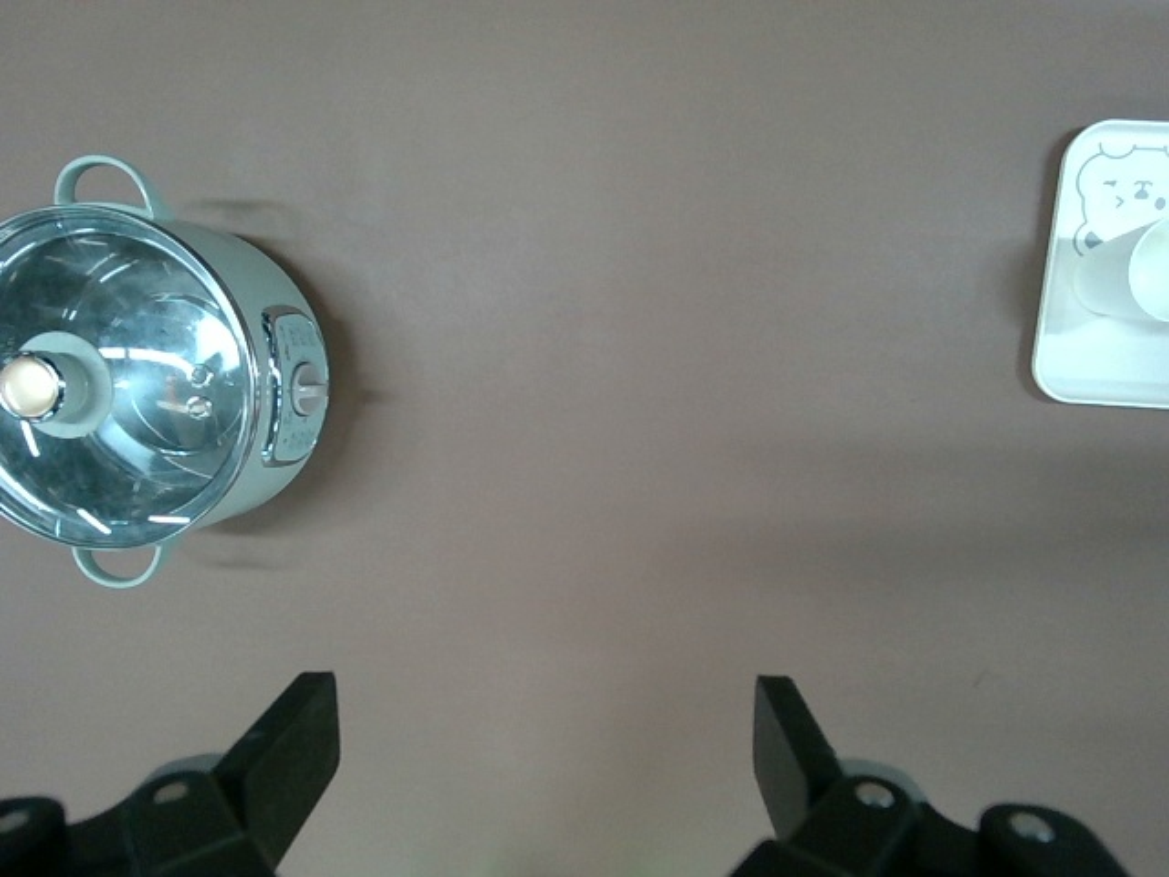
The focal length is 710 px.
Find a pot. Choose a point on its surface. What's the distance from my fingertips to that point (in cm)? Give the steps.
Where the fingertips would meet: at (545, 714), depth ≈ 16.4 cm
Pot: at (165, 366), depth ≈ 54.7 cm
Ahead = object depth - fingertip depth = 54.7 - 16.4 = 38.3 cm
Right of the fingertips ≈ -32.0 cm
Down from the fingertips ≈ -12.5 cm
Total distance = sqrt(ahead^2 + right^2 + down^2) = sqrt(38.3^2 + (-32.0)^2 + (-12.5)^2) = 51.5 cm
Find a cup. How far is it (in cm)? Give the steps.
Location: (1122, 274)
Edges: (1121, 236), (1121, 316)
Span in the image = 316 - 236 = 80 px
Real span ≈ 5.9 cm
Distance = focal length * real span / span in the image = 710 * 5.9 / 80 = 52.4 cm
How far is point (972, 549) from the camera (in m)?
0.61
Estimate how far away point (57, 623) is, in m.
0.66
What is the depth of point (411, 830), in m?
0.67
